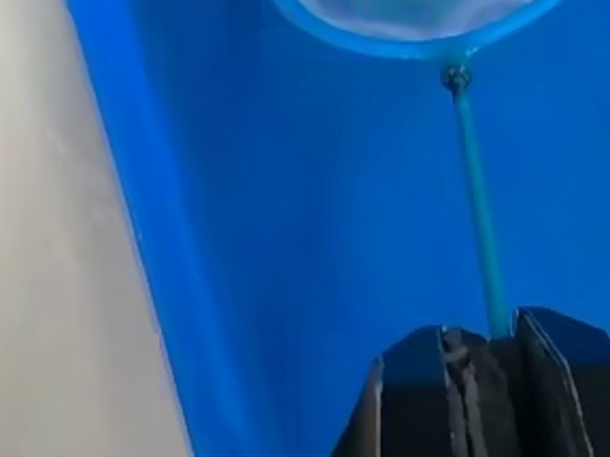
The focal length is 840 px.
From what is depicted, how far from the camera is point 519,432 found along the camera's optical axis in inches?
2.73

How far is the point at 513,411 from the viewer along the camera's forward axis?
0.07 m

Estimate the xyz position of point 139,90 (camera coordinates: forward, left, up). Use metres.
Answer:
(0.169, 0.031, 0.026)

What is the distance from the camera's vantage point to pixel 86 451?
20.9cm

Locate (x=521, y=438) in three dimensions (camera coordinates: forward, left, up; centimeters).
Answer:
(6.9, -1.9, -1.8)

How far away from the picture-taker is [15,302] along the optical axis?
225 mm

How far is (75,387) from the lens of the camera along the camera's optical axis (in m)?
0.21

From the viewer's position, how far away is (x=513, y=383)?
7.4cm

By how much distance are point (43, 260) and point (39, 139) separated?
0.112 ft

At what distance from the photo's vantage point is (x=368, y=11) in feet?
0.59

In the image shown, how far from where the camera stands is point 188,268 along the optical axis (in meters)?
0.14

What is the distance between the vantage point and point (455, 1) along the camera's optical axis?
17.8 centimetres

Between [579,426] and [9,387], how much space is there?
182mm

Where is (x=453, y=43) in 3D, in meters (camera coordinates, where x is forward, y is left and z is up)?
(0.175, -0.031, 0.039)
